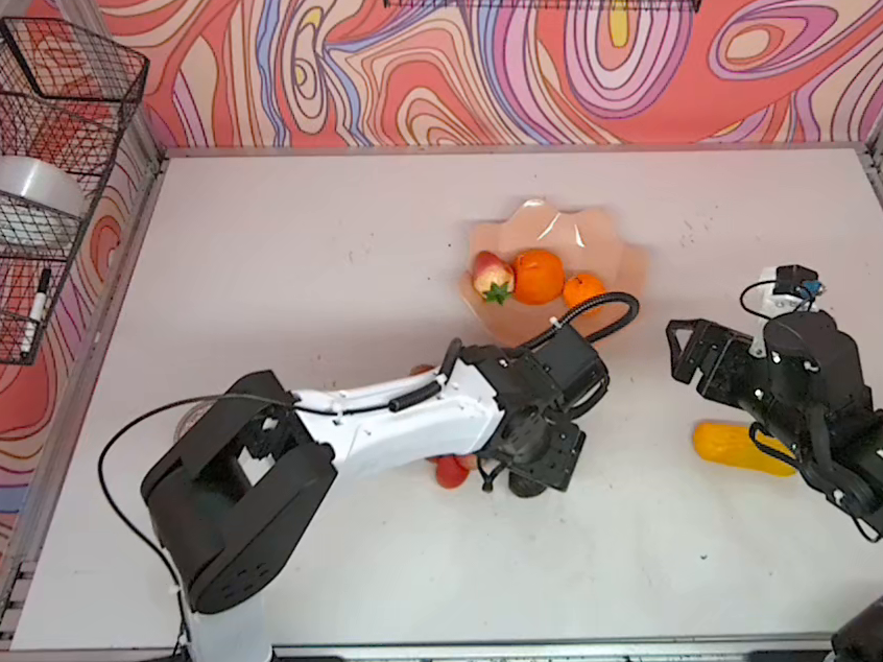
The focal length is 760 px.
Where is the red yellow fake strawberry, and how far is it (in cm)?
(491, 277), 99.0 cm
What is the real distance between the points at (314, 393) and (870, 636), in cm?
55.3
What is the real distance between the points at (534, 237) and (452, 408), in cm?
53.1
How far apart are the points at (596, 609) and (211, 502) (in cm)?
49.6
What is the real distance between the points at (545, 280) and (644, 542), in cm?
33.6
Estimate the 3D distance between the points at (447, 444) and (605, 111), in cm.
75.4
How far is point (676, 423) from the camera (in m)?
0.934
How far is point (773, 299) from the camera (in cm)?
72.7
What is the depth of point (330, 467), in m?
0.467
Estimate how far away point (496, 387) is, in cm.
62.0
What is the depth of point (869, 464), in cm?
56.6
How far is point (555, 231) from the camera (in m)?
1.087
